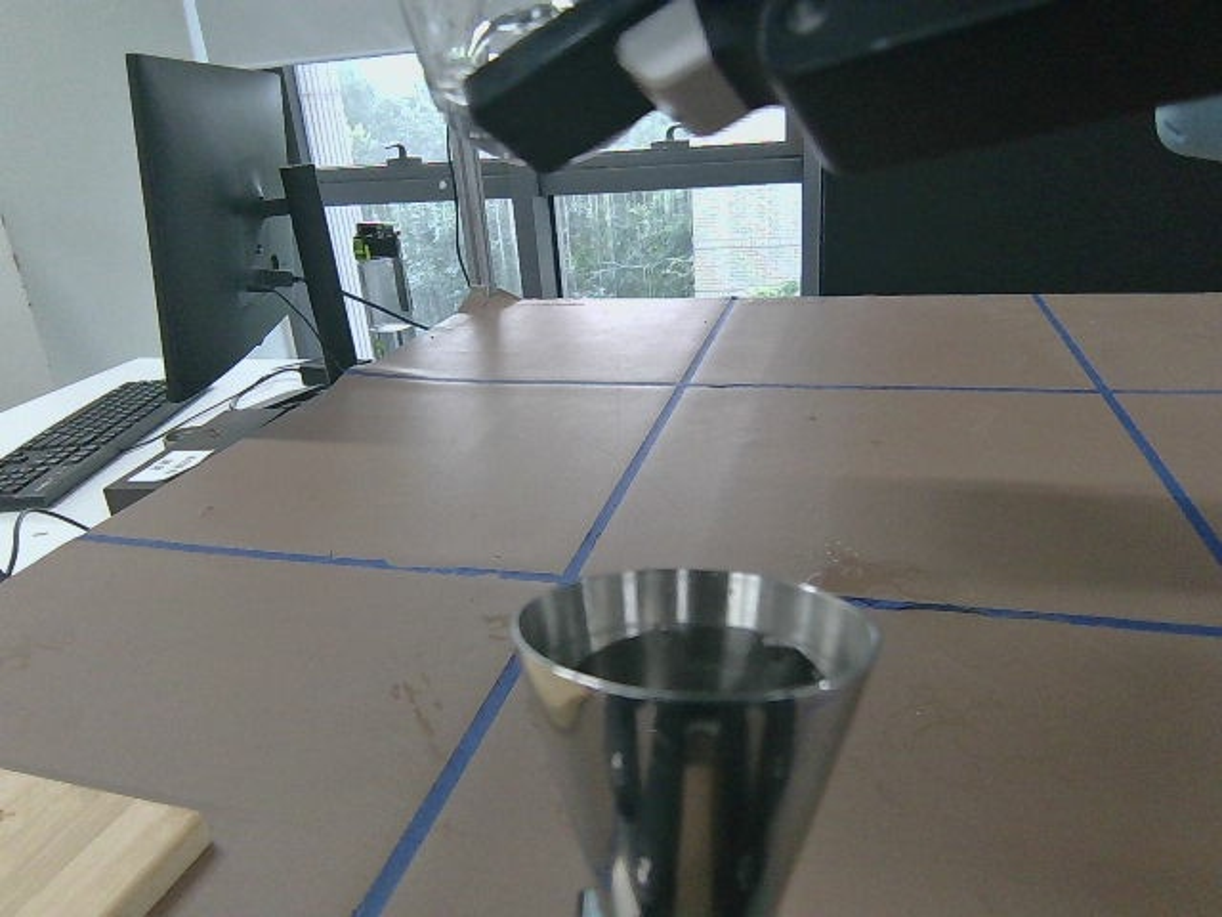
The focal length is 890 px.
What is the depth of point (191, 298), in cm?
88.9
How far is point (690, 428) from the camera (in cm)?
81.2
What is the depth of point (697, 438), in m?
0.791
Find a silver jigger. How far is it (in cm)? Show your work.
Position in the image: (680, 788)
Opposite edges: (547, 743), (839, 743)
Size in the image = 839 - 547 = 292 px
True size: about 3.5 cm
Depth = focal length * true size / size in the image = 890 * 3.5 / 292 = 10.7 cm
